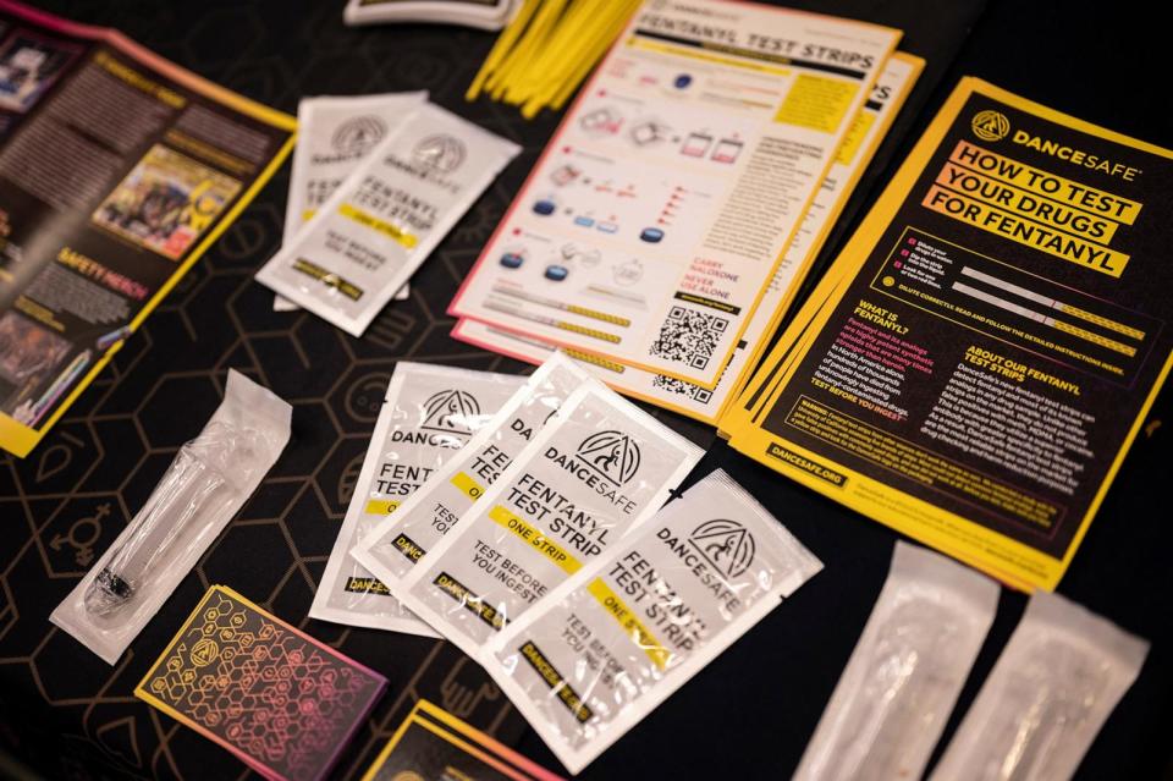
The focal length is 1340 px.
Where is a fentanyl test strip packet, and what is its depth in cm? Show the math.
Location: (645, 616)
Edges: (523, 714), (775, 518)
Span in the image = √((775 − 523)² + (714 − 518)²) = 319 px
Physical span ≈ 11.0 cm
Distance from the camera = focal length × physical span / span in the image = 1340 × 11.0 / 319 = 46.2 cm
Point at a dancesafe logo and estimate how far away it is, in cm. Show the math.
Location: (725, 545)
Edges: (695, 528), (753, 562)
Span in the image = √((753 − 695)² + (562 − 528)²) = 67 px
Physical span ≈ 2.3 cm
Distance from the camera = focal length × physical span / span in the image = 1340 × 2.3 / 67 = 46.0 cm
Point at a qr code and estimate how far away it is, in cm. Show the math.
Location: (689, 337)
Edges: (649, 350), (728, 324)
Span in the image = √((728 − 649)² + (350 − 324)²) = 83 px
Physical span ≈ 3.2 cm
Distance from the camera = focal length × physical span / span in the image = 1340 × 3.2 / 83 = 51.7 cm
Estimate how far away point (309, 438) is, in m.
0.52
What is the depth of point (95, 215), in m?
0.59
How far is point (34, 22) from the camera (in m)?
0.65
